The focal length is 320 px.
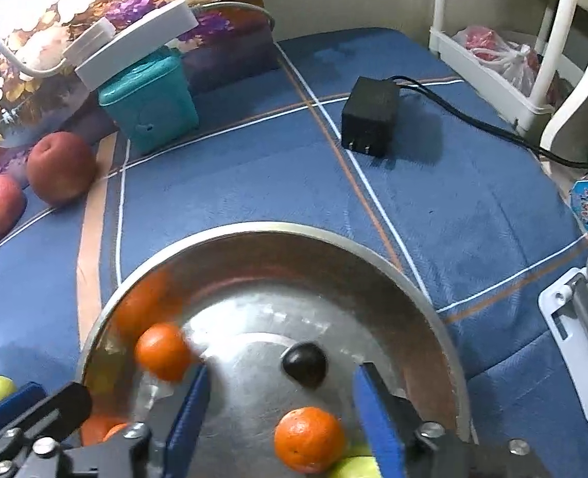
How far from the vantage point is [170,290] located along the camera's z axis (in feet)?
0.642

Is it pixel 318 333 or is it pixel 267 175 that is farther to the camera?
pixel 267 175

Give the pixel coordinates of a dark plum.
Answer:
[305,363]

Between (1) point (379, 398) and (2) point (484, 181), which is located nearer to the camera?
(1) point (379, 398)

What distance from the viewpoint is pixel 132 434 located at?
0.208ft

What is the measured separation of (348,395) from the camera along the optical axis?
0.551 ft

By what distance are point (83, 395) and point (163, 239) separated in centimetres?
14.2

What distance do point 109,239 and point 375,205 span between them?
0.219 meters

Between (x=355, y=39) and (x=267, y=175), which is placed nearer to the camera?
(x=267, y=175)

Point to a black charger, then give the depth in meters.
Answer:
(372, 115), 0.224 meters

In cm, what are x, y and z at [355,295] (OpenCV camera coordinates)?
(3.7, 3.3, 18.5)

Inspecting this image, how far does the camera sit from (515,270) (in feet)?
0.630

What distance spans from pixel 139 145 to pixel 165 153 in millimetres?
32

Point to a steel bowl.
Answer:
[281, 231]

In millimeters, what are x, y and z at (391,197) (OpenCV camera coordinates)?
(74, -33, 232)

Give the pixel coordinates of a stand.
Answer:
(571,346)

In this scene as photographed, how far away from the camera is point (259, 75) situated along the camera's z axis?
33.9cm

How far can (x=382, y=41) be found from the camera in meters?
0.366

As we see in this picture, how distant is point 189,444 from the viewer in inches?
2.92

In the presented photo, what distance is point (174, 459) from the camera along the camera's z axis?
0.062 metres

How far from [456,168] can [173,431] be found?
26.9 centimetres
